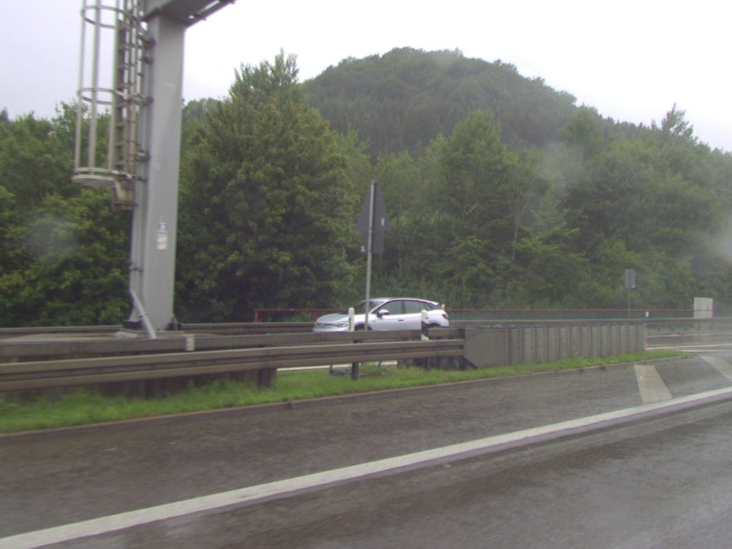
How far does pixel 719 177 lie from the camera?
59881 millimetres

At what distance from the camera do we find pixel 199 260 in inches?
986

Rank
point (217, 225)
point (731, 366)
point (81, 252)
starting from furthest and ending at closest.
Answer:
point (217, 225), point (81, 252), point (731, 366)

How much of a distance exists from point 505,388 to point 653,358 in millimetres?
8030

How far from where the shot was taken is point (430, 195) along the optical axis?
180 ft

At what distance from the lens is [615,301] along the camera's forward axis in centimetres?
4328

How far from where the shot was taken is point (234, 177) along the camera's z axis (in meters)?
24.8

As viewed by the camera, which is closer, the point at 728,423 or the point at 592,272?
the point at 728,423

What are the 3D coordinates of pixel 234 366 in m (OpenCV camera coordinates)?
(-1.88, 1.26, 9.47)

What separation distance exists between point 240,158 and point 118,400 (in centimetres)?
1924

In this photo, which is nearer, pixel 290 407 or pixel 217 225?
pixel 290 407

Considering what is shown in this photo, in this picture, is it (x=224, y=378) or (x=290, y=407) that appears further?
(x=224, y=378)

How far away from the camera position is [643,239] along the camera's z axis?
47.9 m

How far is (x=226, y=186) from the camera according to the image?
81.5 ft

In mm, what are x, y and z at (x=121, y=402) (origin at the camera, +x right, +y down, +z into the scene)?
(-3105, 1565, 8333)

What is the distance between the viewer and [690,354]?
1904 cm

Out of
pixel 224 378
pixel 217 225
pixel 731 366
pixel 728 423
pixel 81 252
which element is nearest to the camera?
pixel 728 423

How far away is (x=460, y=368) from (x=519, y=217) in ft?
119

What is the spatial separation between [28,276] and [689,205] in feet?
143

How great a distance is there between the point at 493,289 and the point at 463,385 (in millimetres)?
36918

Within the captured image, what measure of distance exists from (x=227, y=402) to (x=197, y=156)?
17235 mm

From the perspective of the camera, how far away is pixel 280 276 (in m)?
25.5

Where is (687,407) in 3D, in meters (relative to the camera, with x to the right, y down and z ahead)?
(4.60, 1.84, 9.86)
